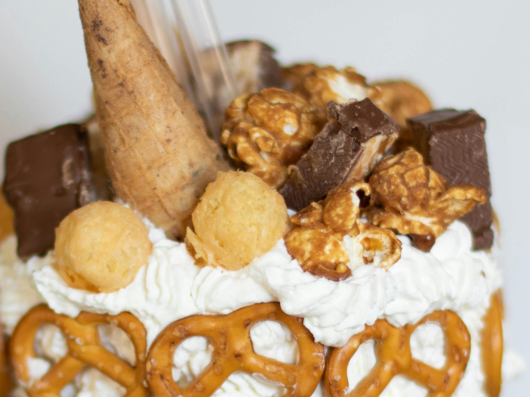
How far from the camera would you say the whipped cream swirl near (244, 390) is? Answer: roughly 30.5 centimeters
